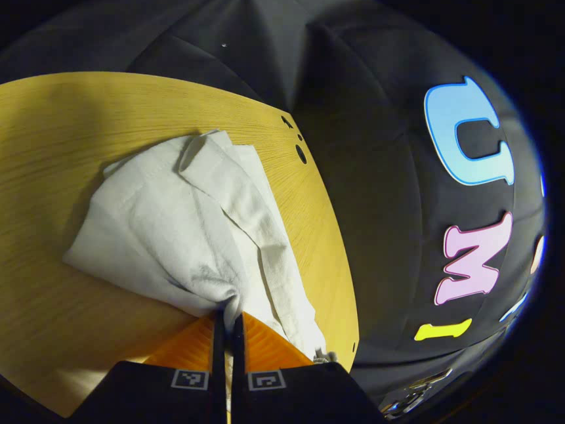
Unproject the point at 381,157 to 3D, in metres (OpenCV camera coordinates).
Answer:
(0.280, -0.168, 0.518)

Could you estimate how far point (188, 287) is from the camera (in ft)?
0.36

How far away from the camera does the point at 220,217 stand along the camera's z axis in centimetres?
15.3

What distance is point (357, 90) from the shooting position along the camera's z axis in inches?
18.66

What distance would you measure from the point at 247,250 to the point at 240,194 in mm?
57

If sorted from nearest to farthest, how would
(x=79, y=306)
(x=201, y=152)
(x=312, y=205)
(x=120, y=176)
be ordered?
(x=79, y=306) → (x=120, y=176) → (x=201, y=152) → (x=312, y=205)

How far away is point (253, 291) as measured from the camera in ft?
0.56

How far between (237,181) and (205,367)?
0.16 m

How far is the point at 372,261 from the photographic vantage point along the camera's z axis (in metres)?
0.63

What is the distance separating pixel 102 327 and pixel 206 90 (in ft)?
0.94

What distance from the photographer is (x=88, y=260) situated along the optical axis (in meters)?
0.07

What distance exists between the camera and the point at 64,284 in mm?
53

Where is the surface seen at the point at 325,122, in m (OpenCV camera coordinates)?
(0.145, -0.306, 0.586)

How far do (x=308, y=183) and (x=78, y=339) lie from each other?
1.628 feet

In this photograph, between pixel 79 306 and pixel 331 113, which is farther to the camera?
pixel 331 113

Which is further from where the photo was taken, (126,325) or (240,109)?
(240,109)

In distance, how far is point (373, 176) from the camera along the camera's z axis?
553mm

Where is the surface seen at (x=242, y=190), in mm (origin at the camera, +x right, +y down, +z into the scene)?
(-35, -22, 183)

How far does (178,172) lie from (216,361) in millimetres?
131

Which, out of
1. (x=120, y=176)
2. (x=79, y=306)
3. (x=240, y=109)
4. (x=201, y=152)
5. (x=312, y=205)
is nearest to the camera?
(x=79, y=306)

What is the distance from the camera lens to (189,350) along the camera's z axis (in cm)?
7.1

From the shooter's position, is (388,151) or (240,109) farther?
(388,151)

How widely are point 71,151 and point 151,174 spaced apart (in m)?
0.06
